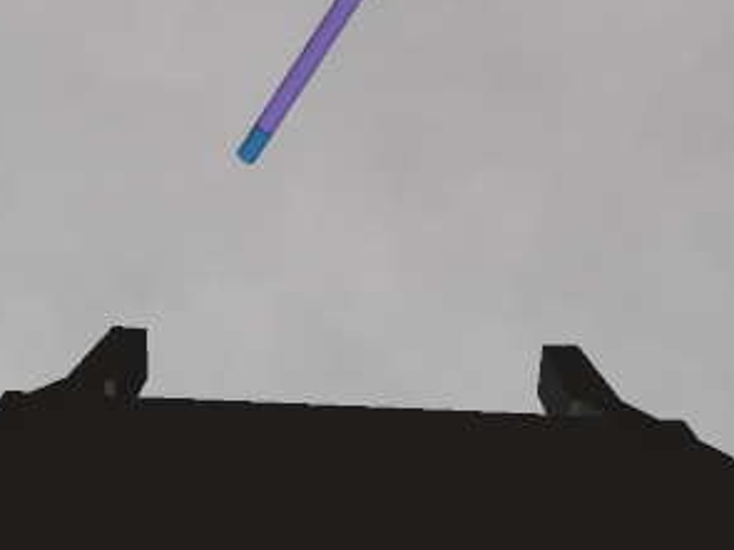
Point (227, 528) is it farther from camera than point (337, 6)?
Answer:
no
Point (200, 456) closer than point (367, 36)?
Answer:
yes
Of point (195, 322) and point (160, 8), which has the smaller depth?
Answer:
point (160, 8)
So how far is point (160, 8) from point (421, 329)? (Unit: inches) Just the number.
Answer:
6.1
